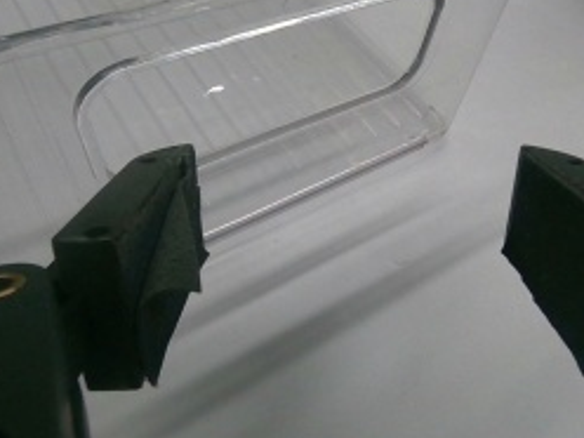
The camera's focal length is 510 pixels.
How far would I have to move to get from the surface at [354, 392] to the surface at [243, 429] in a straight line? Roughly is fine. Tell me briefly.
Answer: It comes to 29 millimeters.
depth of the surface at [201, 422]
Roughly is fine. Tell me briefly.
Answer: I'd estimate 125 millimeters.
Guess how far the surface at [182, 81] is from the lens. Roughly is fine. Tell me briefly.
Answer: Approximately 186 millimeters.
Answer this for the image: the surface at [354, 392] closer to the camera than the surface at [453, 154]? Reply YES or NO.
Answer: YES
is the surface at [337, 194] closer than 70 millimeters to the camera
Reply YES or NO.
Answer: NO
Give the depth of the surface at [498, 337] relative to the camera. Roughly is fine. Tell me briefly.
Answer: Around 142 millimeters.
